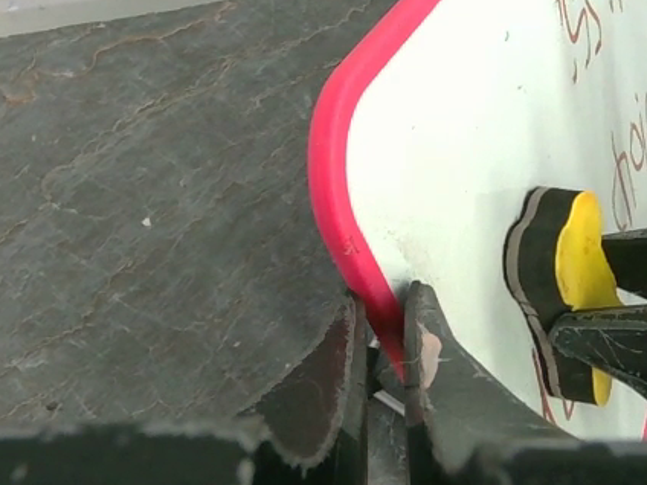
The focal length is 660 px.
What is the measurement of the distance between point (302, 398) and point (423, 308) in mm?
44

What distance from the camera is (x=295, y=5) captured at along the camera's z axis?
0.435 meters

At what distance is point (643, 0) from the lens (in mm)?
318

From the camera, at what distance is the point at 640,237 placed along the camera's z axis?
0.623 feet

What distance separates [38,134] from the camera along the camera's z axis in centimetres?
33.1

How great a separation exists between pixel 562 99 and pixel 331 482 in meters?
0.203

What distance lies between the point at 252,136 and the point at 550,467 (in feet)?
1.148

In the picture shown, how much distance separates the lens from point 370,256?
13.1cm

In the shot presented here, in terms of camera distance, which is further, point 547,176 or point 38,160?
point 38,160

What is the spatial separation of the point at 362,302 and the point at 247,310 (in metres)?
0.197

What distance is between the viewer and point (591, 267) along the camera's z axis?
7.54 inches

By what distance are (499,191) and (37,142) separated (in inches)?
9.41

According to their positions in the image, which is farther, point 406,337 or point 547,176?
point 547,176

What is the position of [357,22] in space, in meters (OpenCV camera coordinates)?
(0.024, -0.151, 0.446)

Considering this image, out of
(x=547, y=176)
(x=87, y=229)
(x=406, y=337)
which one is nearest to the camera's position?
(x=406, y=337)

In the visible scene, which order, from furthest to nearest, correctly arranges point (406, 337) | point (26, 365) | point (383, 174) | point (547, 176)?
point (26, 365) → point (547, 176) → point (383, 174) → point (406, 337)

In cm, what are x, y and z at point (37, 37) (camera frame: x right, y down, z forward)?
(-14.7, -10.7, 35.6)

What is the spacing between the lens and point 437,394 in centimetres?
8.7

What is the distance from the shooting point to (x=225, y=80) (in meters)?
0.384

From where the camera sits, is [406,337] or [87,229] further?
[87,229]

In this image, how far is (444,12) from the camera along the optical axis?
0.156 meters

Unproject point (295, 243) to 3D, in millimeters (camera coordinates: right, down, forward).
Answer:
(-14, 0, 349)

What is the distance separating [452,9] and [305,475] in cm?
14.1
